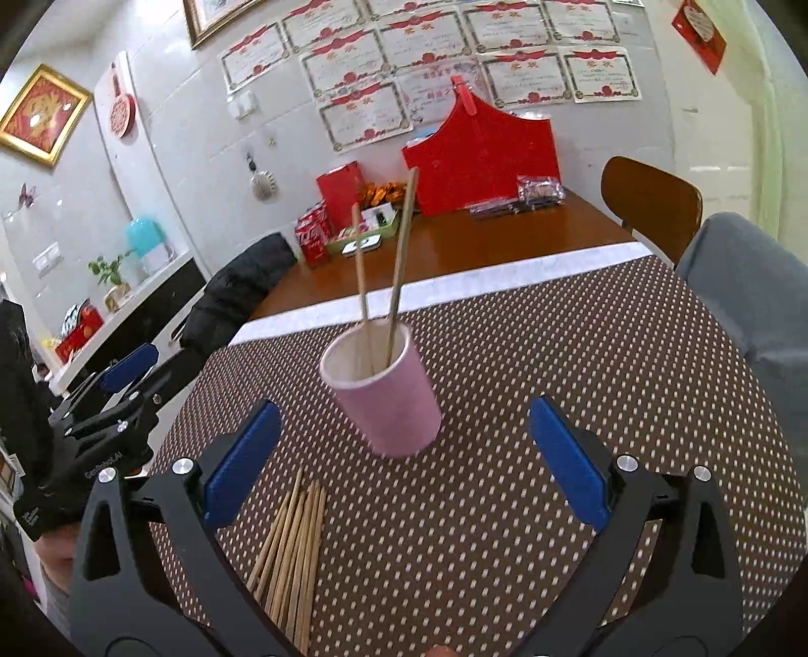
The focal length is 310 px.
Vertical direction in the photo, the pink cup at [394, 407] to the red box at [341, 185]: up.
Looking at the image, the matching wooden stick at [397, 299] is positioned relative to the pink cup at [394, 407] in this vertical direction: up.
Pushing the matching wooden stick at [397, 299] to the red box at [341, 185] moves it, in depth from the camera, farther
